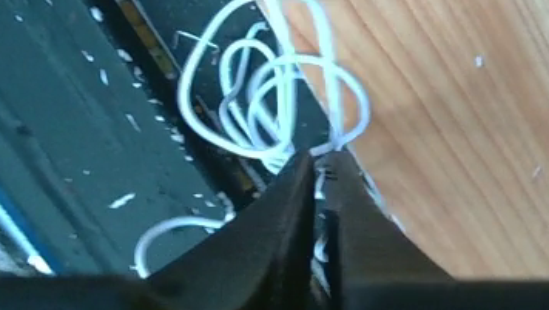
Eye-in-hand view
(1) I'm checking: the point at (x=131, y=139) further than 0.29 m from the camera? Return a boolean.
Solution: False
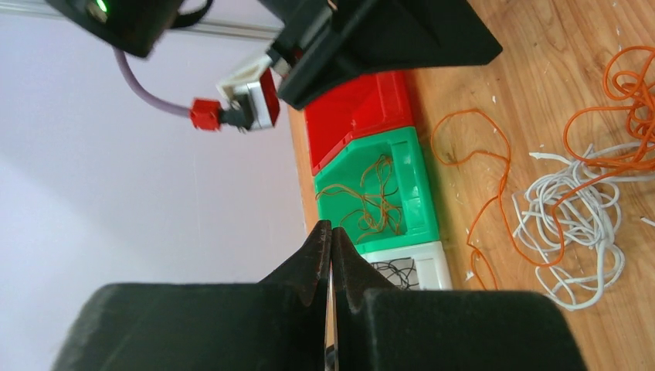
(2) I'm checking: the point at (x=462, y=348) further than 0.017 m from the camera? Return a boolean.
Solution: True
